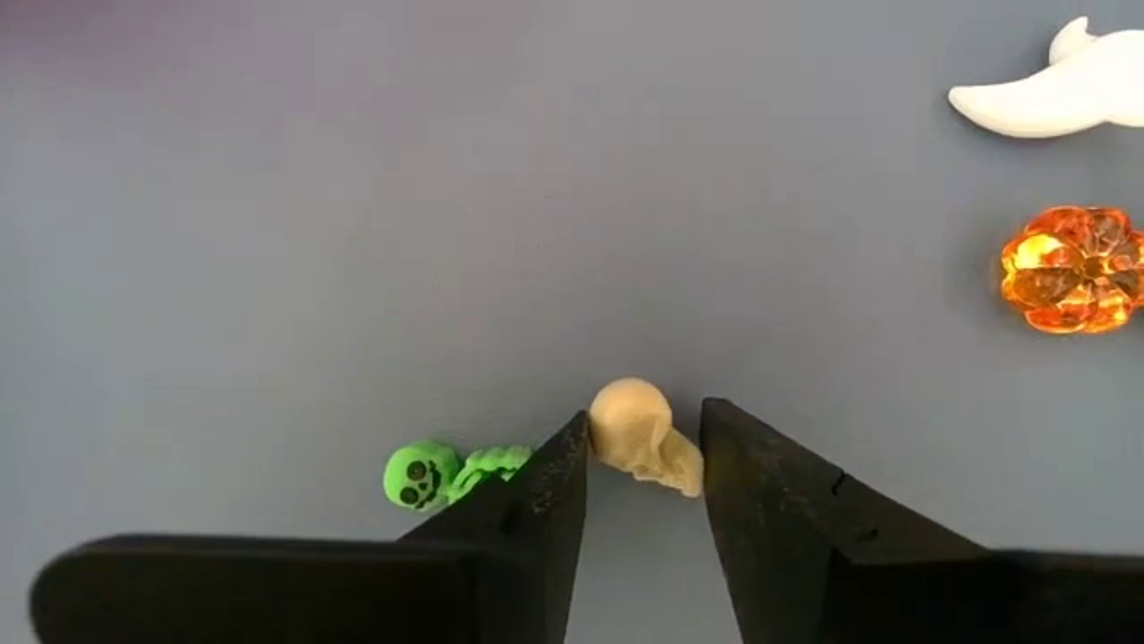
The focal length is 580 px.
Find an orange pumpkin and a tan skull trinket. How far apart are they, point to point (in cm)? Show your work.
Orange pumpkin: pixel (1069, 269), depth ~ 10.2 cm
Tan skull trinket: pixel (646, 435), depth ~ 10.0 cm
Gap across the image ~ 8.1 cm
Depth gap = 10.2 - 10.0 = 0.2 cm
Straight-line distance = sqrt(gap across the image**2 + depth gap**2) = sqrt(8.1**2 + 0.2**2) = 8.1 cm
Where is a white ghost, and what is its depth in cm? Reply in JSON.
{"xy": [1055, 99], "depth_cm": 10.5}
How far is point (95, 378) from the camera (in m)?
0.116
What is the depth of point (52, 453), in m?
0.116
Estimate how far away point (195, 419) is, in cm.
11.5
